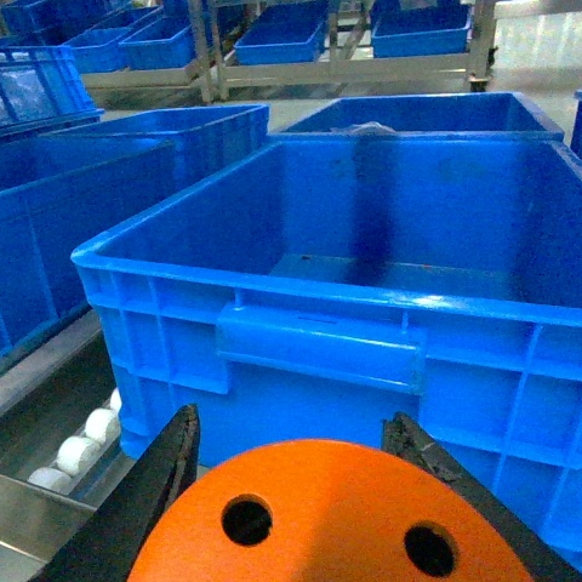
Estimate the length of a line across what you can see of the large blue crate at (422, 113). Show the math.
Real size ≈ 37.8 cm
Opposite edges: (313, 112), (548, 116)
Size in the image = √((548 − 313)² + (116 − 112)²) = 235 px
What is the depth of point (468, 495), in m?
0.080
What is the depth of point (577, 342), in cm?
20.9
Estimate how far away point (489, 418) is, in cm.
24.3
